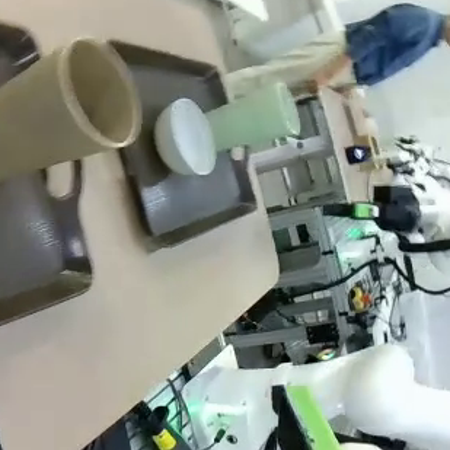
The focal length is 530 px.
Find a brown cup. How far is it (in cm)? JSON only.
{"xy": [72, 108], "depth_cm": 34.0}
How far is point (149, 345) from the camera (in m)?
0.64
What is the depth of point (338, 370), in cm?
90.2
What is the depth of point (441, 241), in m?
0.92
